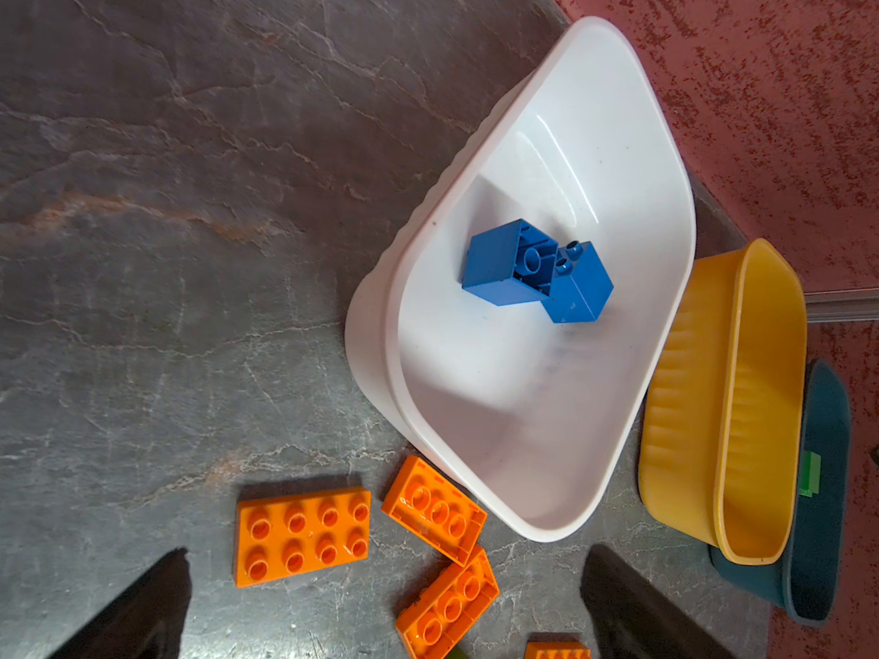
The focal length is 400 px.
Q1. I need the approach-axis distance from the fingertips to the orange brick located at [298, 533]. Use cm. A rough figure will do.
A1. 6 centimeters

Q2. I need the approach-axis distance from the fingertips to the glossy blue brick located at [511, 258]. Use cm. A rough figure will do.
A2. 14 centimeters

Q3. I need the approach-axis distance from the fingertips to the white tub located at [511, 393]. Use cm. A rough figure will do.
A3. 16 centimeters

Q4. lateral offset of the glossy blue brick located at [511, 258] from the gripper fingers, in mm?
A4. Right: 67 millimeters

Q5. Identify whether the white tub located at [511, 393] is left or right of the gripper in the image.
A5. Right

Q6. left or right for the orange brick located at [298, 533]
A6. Left

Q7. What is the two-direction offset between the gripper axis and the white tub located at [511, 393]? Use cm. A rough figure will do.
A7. Right: 9 centimeters, down: 6 centimeters

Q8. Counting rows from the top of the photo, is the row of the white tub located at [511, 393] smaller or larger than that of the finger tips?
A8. Smaller

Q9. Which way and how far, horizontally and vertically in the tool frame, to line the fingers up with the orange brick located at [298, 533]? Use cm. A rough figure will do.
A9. Left: 4 centimeters, down: 6 centimeters

